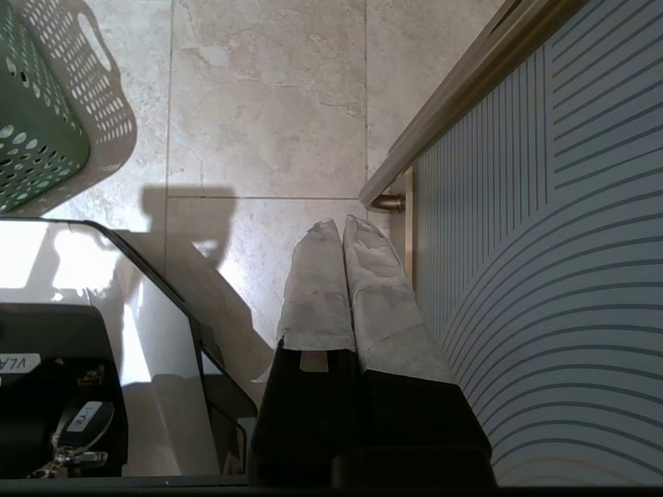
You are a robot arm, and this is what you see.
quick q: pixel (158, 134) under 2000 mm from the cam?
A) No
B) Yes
B
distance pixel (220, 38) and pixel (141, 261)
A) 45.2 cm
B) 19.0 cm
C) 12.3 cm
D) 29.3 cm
A
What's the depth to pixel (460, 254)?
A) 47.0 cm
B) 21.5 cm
A
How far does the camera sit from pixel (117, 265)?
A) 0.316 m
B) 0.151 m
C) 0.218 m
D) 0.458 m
D
